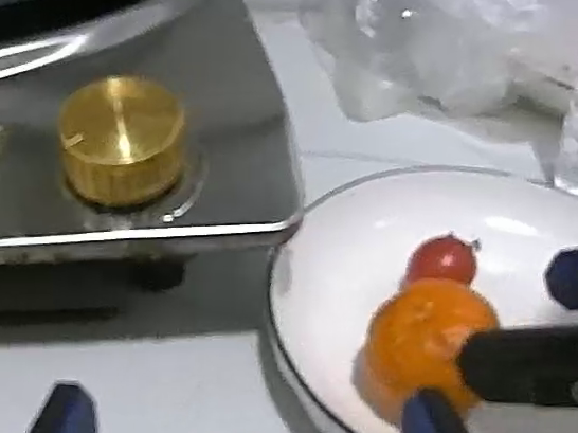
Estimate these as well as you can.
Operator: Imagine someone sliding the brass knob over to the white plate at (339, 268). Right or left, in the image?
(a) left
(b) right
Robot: (b)
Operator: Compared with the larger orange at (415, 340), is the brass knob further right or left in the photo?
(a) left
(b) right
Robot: (a)
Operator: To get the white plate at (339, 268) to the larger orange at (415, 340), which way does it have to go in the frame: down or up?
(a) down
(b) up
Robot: (a)
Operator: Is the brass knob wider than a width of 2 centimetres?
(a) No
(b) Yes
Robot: (b)
